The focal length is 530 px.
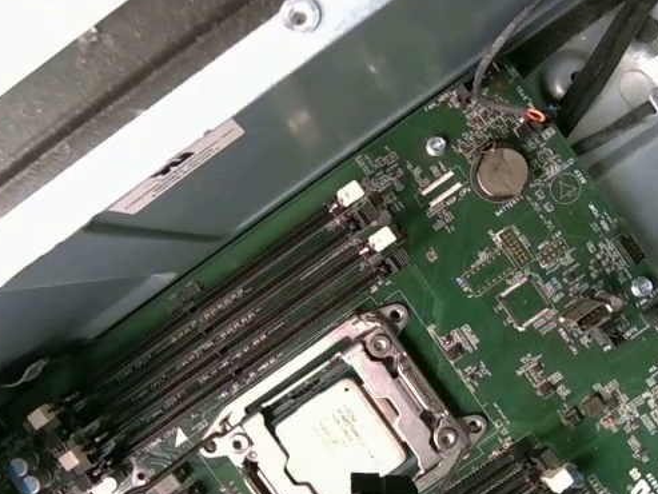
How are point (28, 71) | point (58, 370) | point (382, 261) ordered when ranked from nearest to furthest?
1. point (28, 71)
2. point (382, 261)
3. point (58, 370)

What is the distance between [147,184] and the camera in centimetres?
10.5

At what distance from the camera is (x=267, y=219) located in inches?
8.41

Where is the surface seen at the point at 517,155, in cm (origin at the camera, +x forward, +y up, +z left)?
(20.5, 3.6, -7.3)

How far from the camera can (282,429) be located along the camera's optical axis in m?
0.207

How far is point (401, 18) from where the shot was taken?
112mm

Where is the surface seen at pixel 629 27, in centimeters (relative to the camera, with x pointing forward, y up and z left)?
(21.3, 8.9, -12.2)

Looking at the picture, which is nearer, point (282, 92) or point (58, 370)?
point (282, 92)

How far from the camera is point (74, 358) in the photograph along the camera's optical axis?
0.219 metres

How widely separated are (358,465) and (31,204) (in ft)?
0.569

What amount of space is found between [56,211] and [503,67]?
0.625ft

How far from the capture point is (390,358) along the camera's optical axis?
0.209 meters

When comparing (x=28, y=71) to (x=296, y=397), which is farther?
(x=296, y=397)

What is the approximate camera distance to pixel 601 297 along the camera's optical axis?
0.668 ft

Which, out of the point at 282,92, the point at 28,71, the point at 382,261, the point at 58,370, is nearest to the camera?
the point at 28,71

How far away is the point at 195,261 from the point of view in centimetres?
21.2

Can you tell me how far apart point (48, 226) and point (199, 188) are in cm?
6.3

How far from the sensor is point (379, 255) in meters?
0.208

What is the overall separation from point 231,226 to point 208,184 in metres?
0.069

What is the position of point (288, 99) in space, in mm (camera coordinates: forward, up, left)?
(113, 31, 8)

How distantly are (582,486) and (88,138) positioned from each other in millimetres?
222

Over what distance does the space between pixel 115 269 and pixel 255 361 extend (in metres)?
0.083

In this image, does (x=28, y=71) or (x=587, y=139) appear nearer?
(x=28, y=71)
